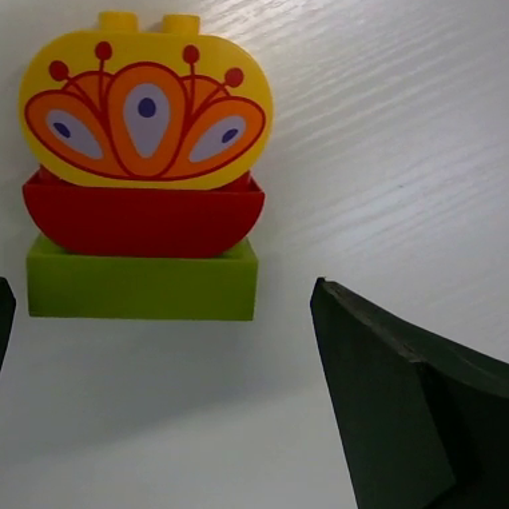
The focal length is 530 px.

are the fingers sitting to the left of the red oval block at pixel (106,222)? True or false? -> false
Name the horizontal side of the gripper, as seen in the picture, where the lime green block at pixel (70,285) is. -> left
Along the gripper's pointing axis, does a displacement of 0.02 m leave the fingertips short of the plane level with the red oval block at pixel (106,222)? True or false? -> false
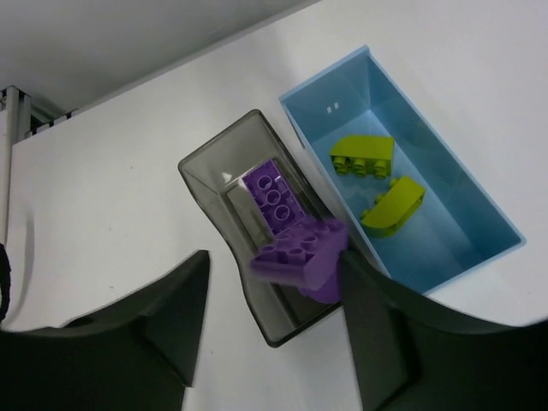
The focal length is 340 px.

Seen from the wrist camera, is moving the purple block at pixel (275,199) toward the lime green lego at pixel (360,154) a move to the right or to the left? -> right
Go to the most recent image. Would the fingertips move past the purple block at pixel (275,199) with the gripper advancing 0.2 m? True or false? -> true
